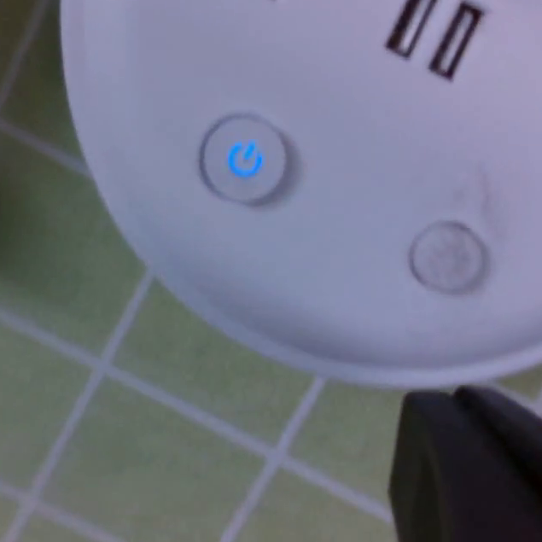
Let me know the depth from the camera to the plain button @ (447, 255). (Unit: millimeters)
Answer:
About 149mm.
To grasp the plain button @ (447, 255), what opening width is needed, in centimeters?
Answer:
That'd be about 1.5cm.
